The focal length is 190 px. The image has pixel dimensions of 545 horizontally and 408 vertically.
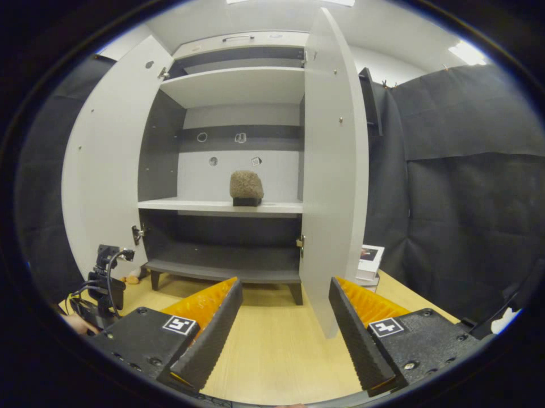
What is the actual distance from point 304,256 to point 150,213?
1.558 feet

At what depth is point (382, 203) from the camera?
0.93 m

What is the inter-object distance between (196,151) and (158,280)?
22.07 inches

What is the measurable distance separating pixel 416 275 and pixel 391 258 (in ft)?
0.78

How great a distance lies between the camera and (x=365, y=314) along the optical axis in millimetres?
77

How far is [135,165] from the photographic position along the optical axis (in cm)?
38.9

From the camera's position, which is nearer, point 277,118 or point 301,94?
point 301,94

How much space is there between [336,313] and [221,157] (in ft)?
2.27

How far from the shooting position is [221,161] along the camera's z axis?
67.6 centimetres

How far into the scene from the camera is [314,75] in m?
0.28

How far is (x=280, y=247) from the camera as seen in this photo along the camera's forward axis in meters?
0.61

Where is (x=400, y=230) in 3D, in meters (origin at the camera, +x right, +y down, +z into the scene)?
(0.801, 0.189, 0.925)

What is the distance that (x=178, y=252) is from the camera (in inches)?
20.20

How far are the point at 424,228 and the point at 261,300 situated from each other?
3.247 feet

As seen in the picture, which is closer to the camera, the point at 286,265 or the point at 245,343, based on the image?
the point at 245,343

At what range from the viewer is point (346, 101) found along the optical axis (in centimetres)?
16.8

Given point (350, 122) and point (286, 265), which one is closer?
point (350, 122)

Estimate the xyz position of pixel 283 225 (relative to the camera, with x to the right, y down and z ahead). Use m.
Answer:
(0.040, 0.089, 0.661)

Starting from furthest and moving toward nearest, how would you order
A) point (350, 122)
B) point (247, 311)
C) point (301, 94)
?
point (301, 94) > point (247, 311) > point (350, 122)

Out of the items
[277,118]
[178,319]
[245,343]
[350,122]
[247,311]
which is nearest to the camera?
[178,319]

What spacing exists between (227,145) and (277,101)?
0.928 ft

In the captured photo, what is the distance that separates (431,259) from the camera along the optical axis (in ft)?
2.28

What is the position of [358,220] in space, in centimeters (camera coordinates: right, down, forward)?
(8.5, 1.8, 16.5)
